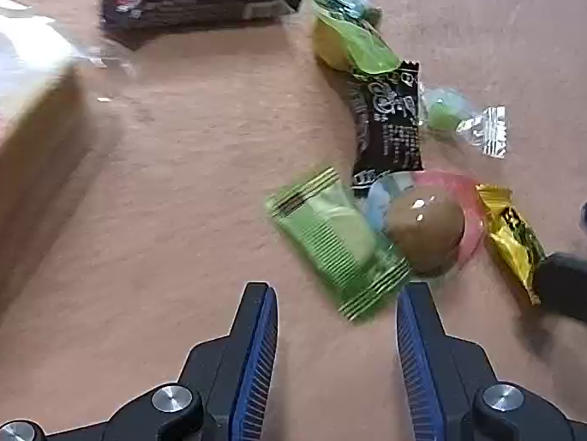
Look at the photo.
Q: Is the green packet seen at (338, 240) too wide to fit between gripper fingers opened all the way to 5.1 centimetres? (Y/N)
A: N.
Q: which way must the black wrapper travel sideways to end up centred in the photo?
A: Left.
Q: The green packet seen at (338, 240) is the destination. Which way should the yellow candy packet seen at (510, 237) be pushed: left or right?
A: Left.
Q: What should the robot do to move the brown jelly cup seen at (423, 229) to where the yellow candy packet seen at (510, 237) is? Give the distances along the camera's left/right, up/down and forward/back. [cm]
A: 3.2 centimetres right, 0.4 centimetres down, 0.9 centimetres forward.
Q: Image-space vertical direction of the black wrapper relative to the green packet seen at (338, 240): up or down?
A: Up.
